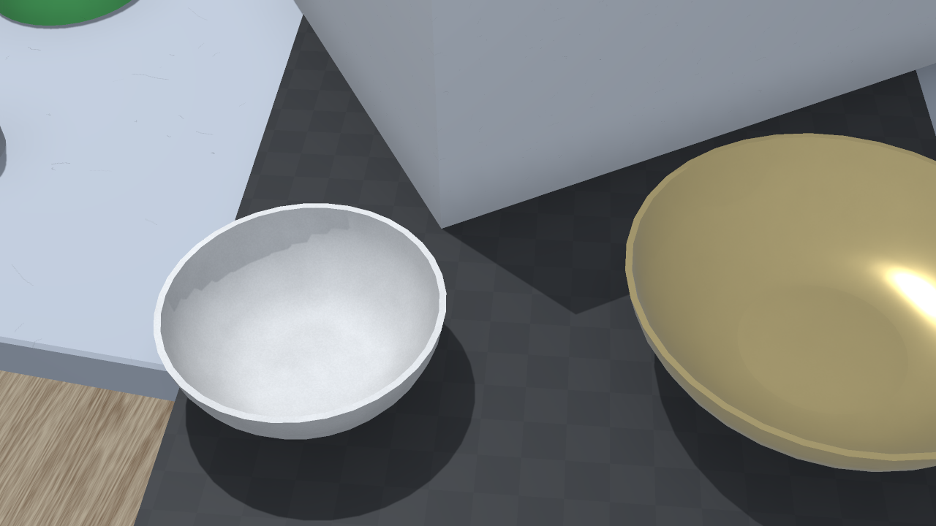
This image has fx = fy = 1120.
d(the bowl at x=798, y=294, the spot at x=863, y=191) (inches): 2.5
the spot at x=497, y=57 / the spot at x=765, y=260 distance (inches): 6.5
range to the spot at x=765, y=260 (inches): 21.8
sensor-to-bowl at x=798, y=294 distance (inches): 21.4
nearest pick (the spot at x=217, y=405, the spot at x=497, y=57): spot at x=217, y=405
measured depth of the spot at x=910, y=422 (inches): 19.2
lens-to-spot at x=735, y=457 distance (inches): 19.1
